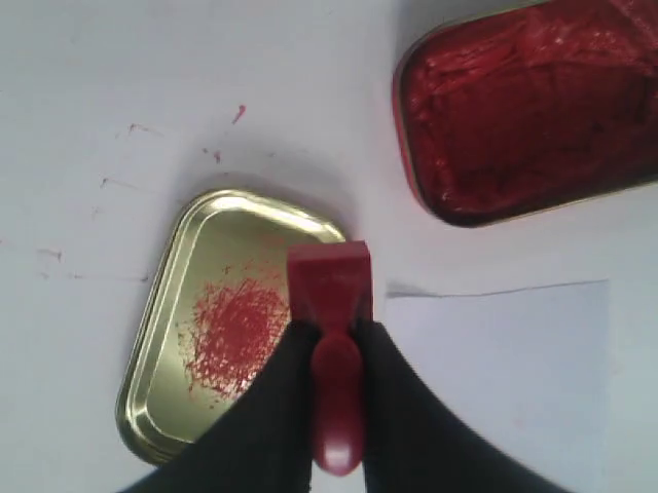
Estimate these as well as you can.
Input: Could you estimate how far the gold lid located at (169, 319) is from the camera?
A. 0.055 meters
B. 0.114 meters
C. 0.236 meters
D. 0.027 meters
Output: C.
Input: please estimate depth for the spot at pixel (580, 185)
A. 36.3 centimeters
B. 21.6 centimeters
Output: B.
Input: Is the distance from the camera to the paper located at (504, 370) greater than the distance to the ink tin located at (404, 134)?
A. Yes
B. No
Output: A.
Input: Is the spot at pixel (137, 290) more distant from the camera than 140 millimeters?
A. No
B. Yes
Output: B.
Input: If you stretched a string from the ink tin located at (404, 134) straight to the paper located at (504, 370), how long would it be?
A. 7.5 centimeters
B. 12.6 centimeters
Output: B.
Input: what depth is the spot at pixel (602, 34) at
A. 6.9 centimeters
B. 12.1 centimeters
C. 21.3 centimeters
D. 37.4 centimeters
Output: C.
